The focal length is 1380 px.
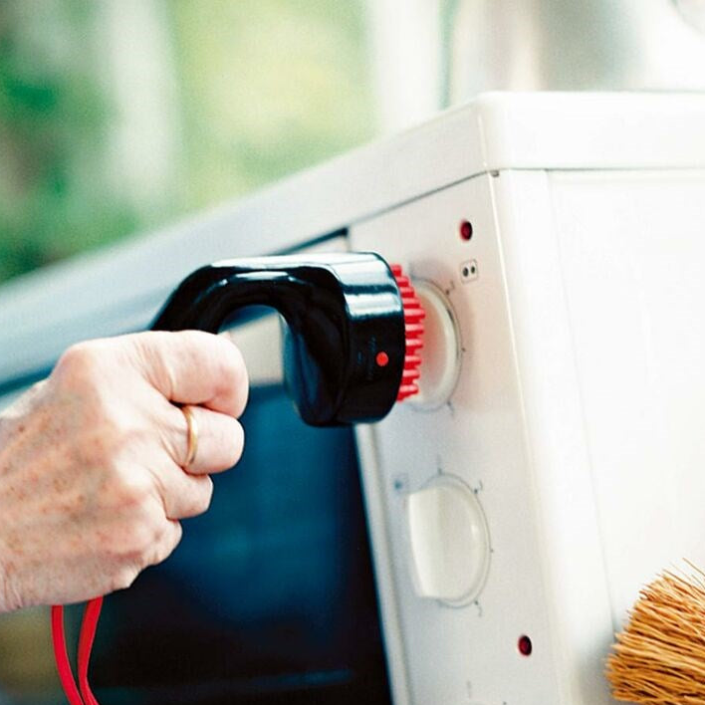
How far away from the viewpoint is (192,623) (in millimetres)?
806

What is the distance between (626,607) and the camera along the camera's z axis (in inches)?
22.6

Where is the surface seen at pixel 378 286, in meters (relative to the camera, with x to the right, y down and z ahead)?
(0.01, -0.03, 0.59)

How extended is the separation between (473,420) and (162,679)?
33 cm

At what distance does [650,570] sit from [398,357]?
0.14 m

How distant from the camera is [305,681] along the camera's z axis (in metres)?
0.73

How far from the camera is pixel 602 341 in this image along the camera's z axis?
0.59 m

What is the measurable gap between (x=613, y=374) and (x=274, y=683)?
276 mm

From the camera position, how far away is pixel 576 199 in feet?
1.96

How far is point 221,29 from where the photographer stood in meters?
2.04

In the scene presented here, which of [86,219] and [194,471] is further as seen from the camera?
[86,219]

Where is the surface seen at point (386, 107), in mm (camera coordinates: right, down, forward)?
(46, -326, 1847)

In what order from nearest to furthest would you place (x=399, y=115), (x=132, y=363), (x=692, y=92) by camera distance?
1. (x=132, y=363)
2. (x=692, y=92)
3. (x=399, y=115)

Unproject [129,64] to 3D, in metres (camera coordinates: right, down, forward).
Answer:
(-0.33, -0.43, 2.08)

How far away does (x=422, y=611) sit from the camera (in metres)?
0.64

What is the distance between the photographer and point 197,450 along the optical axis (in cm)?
56

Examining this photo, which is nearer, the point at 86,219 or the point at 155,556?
the point at 155,556

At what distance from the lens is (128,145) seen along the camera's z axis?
2.05 metres

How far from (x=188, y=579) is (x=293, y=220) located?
0.23 meters

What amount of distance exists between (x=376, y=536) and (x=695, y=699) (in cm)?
19

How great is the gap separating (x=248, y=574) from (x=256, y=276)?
0.78 feet

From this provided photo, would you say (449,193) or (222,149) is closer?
(449,193)

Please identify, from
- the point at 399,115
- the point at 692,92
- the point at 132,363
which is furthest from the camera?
the point at 399,115
